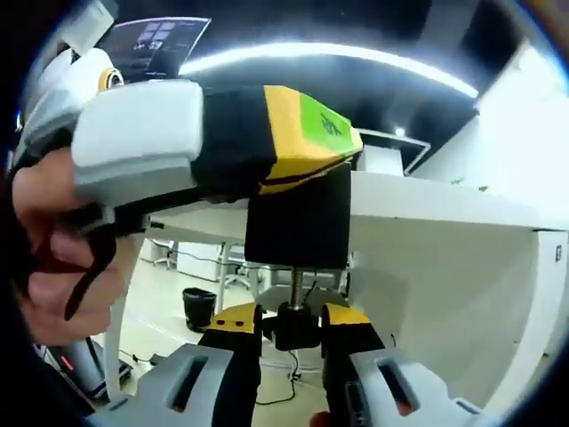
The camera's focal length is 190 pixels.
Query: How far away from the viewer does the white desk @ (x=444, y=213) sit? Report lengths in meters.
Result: 0.084 meters.
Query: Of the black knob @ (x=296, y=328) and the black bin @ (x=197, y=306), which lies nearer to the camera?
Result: The black knob.
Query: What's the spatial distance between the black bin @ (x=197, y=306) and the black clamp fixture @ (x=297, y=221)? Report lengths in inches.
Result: 54.9 inches.
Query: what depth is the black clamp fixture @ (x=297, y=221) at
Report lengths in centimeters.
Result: 8.7 centimeters.
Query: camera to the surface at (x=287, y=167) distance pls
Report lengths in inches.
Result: 2.1 inches.
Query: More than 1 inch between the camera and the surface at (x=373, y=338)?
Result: Yes.
